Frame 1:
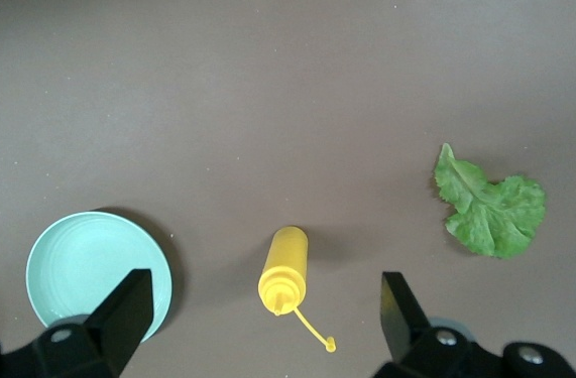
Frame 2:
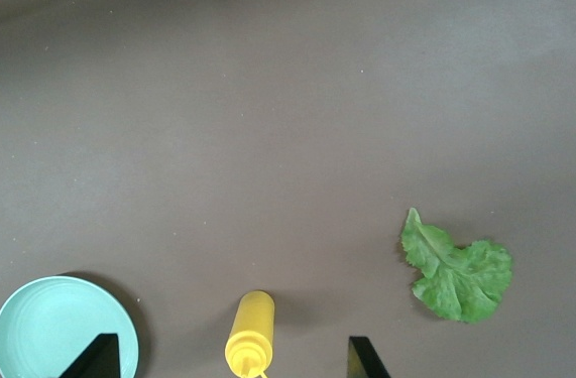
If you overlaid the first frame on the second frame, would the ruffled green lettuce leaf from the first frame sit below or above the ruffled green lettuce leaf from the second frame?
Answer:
above
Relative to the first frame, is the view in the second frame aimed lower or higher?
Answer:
higher
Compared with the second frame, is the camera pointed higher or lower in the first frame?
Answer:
lower
